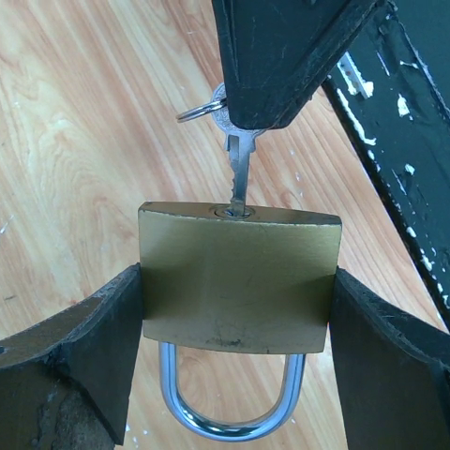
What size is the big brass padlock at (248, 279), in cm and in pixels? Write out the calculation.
True size ≈ 6.4 cm
Endpoints: (142, 273), (332, 284)
Apparent size = sqrt((332 - 142)^2 + (284 - 273)^2) = 190 px
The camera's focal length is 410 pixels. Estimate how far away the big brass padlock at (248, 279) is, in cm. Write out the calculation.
Depth = focal length * true size / apparent size = 410 * 6.4 / 190 = 13.8 cm
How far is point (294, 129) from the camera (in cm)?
27.1
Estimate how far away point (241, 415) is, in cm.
25.3
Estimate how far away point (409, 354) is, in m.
0.077
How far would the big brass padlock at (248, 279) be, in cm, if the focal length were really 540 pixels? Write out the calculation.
Depth = focal length * true size / apparent size = 540 * 6.4 / 190 = 18.2 cm
